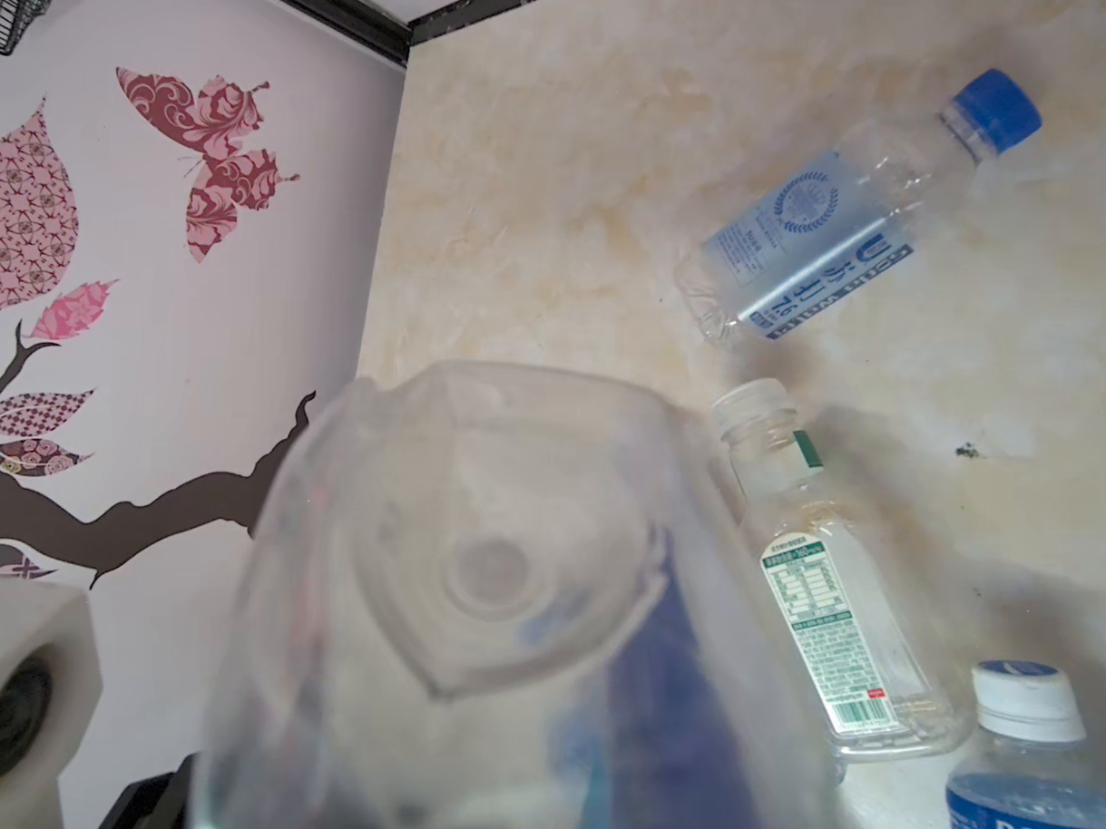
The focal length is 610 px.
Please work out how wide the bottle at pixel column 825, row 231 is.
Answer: It's about 6.0 centimeters across.
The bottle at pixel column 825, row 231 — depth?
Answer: It's roughly 29.1 centimeters from the lens.
